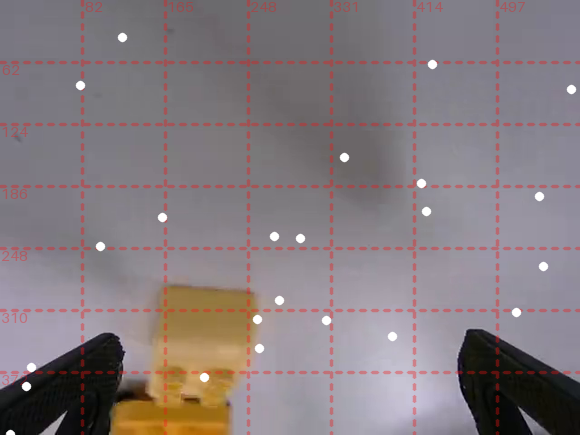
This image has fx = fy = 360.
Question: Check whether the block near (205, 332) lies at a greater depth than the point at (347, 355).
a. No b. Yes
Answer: a.

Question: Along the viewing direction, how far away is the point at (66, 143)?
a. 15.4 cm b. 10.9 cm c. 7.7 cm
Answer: c.

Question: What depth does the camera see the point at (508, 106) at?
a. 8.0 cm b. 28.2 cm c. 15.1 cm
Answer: a.

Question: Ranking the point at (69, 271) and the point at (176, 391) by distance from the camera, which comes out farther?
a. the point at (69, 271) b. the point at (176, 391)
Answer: b.

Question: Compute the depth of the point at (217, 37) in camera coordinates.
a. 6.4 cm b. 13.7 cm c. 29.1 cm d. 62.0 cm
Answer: a.

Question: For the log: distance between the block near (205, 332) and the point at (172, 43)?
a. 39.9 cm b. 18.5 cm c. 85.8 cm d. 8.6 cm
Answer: d.

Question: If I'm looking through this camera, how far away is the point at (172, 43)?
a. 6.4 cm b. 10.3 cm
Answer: a.

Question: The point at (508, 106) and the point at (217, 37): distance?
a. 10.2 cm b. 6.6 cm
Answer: b.

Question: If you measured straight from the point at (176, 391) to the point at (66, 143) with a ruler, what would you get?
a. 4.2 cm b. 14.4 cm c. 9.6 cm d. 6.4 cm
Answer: c.

